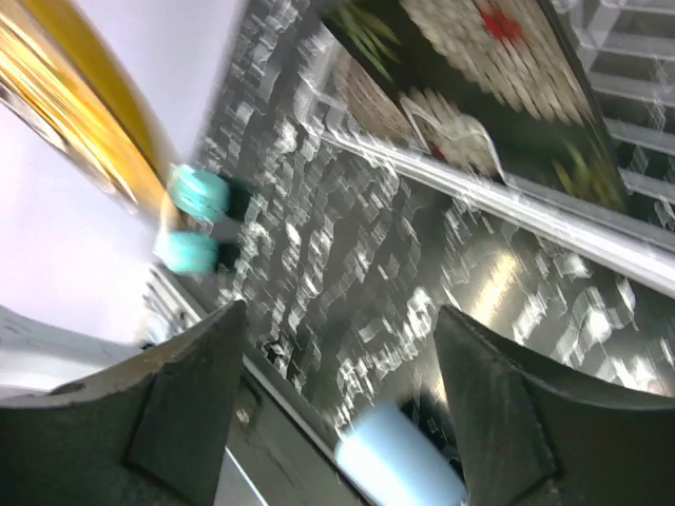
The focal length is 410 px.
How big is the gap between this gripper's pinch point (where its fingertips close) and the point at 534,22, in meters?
0.177

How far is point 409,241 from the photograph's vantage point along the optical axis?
0.443 m

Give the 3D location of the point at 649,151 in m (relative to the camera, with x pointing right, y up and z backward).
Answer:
(0.233, 0.080, -0.309)

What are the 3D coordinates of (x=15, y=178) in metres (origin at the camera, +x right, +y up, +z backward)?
(-0.491, 0.119, -0.614)

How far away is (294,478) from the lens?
0.524 m

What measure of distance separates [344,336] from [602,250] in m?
0.283

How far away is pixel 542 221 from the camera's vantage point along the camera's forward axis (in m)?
0.356

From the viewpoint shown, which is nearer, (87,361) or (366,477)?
(366,477)

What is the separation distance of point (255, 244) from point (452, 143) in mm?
351

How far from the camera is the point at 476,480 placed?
3.80 inches

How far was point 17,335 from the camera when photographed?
37.7 cm

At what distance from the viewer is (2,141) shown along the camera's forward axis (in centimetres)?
58.4

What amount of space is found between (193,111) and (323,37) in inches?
11.72

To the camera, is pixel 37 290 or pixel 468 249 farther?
pixel 37 290

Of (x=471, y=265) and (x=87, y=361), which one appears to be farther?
(x=87, y=361)

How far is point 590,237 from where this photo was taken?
330 mm

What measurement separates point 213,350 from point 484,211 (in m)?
0.338

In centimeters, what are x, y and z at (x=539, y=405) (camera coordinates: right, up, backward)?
(3.2, -2.4, -6.5)

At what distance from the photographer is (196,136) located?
0.757 metres

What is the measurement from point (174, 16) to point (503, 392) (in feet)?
2.493

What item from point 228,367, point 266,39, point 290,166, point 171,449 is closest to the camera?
point 171,449

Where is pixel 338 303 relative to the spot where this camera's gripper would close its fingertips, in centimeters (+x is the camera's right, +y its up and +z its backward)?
(-0.3, -3.6, -35.4)

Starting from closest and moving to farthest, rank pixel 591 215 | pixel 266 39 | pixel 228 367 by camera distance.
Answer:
pixel 228 367 → pixel 591 215 → pixel 266 39

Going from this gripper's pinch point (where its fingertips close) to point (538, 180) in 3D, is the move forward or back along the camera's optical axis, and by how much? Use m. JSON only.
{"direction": "forward", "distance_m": 0.179}

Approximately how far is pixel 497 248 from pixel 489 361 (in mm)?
313

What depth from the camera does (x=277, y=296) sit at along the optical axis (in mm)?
579

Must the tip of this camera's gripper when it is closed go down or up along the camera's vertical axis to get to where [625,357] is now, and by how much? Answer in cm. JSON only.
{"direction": "down", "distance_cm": 5.6}
